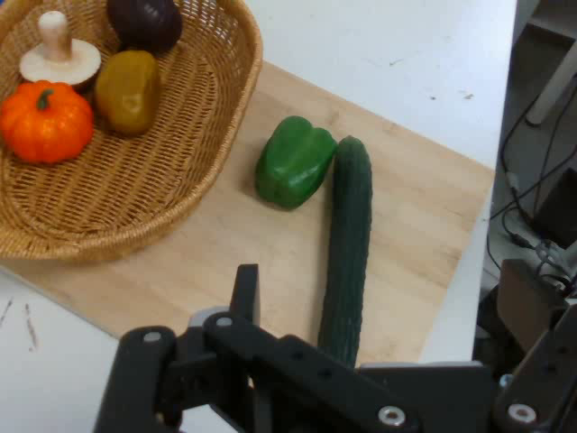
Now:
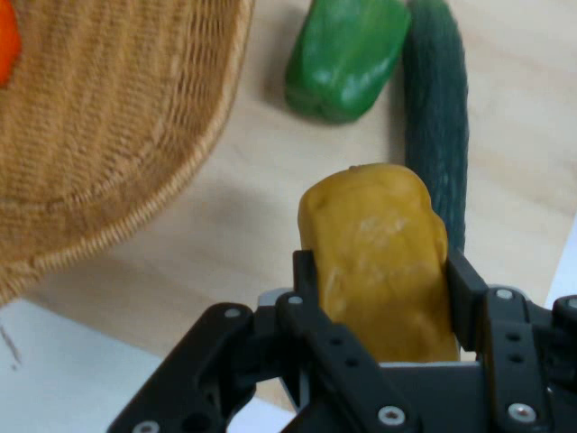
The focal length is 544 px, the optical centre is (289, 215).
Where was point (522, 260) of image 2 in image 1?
[409, 311]
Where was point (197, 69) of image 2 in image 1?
[201, 166]
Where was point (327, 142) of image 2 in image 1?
[280, 220]
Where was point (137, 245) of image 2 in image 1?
[140, 269]
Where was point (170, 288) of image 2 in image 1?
[158, 299]
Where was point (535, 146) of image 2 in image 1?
[421, 240]
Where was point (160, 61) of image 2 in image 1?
[178, 160]
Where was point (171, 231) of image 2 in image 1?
[165, 263]
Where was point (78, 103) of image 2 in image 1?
[120, 177]
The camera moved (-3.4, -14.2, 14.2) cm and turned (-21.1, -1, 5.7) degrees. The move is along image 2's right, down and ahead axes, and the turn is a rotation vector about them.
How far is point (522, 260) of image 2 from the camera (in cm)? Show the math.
Match in image 1: (409, 311)
Lens distortion: small
With the camera's turn undone = (409, 311) rotated by (21.1, 1, -5.7) degrees = (419, 95)
Shift in y = 95 - 260 = -165 px
Pixels from centre = 95 - 215 = -120 px
Depth = (focal length * move down - pixels from centre * move ahead) / shift = (544 * (-14.2) - (-120) * 14.2) / (-165) = (-7724.8 - (-1704)) / (-165) = -6020.8 / (-165) = 36.5 cm
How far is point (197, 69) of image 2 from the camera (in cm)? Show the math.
Match in image 1: (201, 166)
Lens distortion: small
With the camera's turn undone = (201, 166) rotated by (21.1, 1, -5.7) degrees = (186, -42)
Shift in y = -42 - 69 = -111 px
Pixels from centre = -42 - 215 = -257 px
Depth = (focal length * move down - pixels from centre * move ahead) / shift = (544 * (-14.2) - (-257) * 14.2) / (-111) = (-7724.8 - (-3649.4)) / (-111) = -4075.4 / (-111) = 36.7 cm
